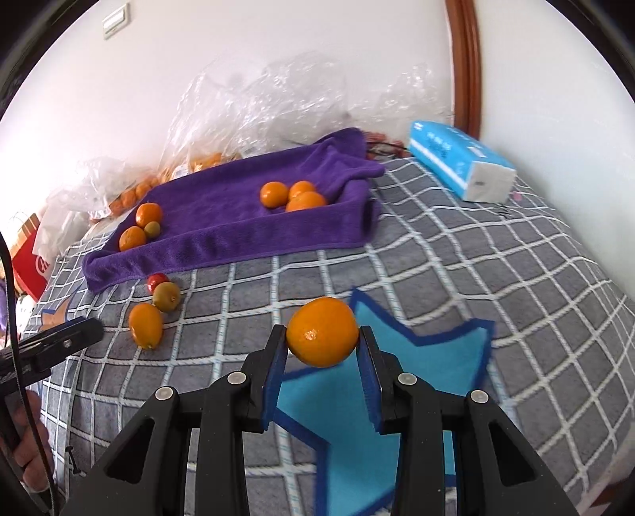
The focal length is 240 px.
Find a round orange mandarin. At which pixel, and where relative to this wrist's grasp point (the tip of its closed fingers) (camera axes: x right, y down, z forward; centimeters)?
(322, 332), offset (-0.1, -1.0, -2.8)

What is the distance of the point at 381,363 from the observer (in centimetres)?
8.7

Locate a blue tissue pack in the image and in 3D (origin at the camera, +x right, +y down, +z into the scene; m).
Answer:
(460, 165), at (0.160, -0.121, 0.230)

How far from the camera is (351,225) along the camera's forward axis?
8.18 inches

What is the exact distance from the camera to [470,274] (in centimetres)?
17.1

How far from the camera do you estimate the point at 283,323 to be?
16.8 centimetres

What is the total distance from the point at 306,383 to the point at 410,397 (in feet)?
0.25

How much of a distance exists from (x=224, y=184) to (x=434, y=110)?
41.2 cm

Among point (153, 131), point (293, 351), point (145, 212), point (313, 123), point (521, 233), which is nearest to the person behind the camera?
point (293, 351)

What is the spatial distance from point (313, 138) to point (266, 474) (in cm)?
43.6

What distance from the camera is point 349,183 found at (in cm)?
23.7

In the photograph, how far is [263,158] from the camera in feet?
1.16

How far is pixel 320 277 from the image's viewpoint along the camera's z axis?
0.643ft

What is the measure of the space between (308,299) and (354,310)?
0.04 metres

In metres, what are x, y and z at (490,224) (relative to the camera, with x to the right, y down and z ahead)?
(0.171, -0.047, 0.203)

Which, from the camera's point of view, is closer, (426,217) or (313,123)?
(426,217)

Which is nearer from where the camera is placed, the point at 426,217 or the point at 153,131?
the point at 426,217

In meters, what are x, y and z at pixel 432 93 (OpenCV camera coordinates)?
(0.208, -0.334, 0.337)

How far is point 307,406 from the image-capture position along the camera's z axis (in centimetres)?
11.8
